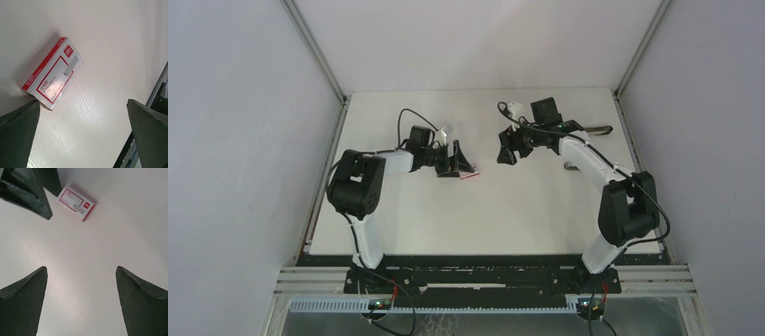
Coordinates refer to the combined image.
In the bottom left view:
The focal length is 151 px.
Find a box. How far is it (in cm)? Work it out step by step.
Location: (76, 203)
Opposite edges: (60, 192), (89, 213)
Apparent size = sqrt((89 - 60)^2 + (213 - 192)^2) = 36 px
Real size ≈ 7.2 cm
Depth = focal length * real size / apparent size = 151 * 7.2 / 36 = 30.2 cm
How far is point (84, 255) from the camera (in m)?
0.295
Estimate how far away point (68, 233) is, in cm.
30.2
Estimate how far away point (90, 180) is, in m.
0.287
